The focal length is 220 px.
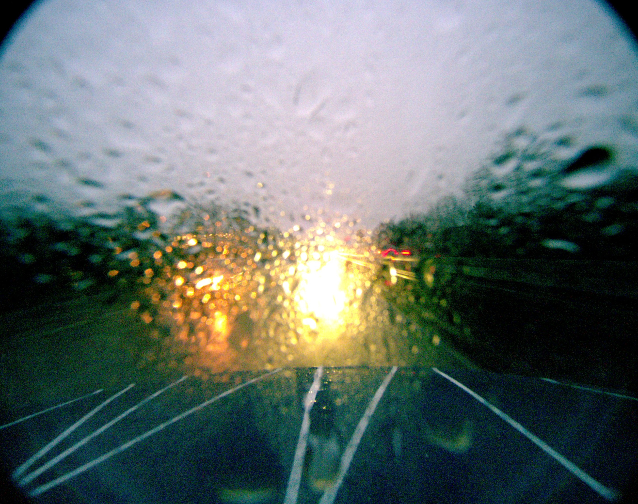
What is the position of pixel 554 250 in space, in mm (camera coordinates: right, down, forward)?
(19304, -312, 18451)

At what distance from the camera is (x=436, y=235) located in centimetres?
4253

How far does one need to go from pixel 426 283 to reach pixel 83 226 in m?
22.9

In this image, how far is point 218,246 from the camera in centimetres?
3421

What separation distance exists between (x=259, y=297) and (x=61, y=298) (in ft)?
30.4

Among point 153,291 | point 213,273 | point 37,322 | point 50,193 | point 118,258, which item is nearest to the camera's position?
point 37,322

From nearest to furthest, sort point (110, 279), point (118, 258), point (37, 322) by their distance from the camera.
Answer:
1. point (37, 322)
2. point (110, 279)
3. point (118, 258)

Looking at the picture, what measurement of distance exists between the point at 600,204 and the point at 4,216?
37.0 m

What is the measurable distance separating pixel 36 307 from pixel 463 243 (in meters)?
41.8

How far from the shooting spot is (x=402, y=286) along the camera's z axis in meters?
9.38

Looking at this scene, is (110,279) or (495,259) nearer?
(110,279)

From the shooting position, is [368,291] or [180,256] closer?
[368,291]

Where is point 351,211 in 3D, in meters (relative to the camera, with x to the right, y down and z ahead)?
(2.71, -3.76, 19.56)

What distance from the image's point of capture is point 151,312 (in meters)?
6.92

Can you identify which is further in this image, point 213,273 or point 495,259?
point 495,259

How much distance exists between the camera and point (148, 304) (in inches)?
320

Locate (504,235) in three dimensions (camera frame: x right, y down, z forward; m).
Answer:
(21.87, -2.22, 26.54)

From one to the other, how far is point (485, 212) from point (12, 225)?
156 feet

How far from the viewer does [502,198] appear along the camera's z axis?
28.7 m

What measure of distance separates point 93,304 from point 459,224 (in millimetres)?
42112

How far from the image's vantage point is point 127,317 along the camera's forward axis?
641 cm

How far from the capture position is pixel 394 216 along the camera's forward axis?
77.5 meters

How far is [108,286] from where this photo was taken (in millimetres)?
13882
